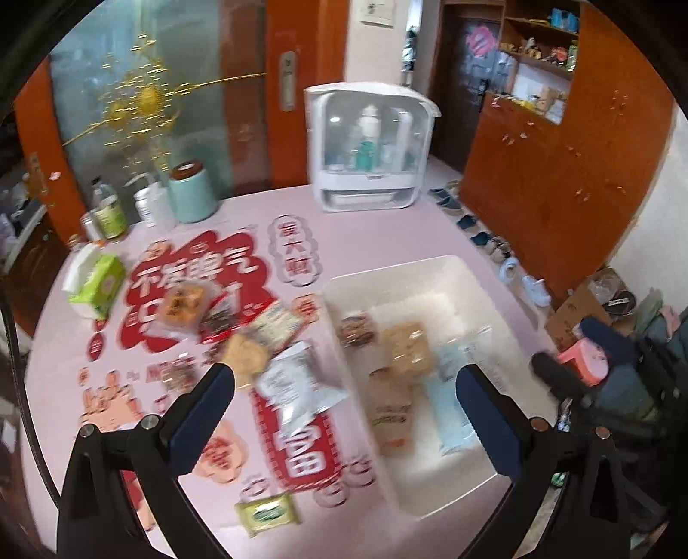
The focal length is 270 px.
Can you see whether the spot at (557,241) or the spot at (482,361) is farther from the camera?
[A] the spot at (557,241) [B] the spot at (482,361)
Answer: A
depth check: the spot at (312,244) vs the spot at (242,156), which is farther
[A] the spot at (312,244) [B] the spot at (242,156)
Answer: B
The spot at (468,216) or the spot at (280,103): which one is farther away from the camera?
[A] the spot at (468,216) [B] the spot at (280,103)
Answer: A
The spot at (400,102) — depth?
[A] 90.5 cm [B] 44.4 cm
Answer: B
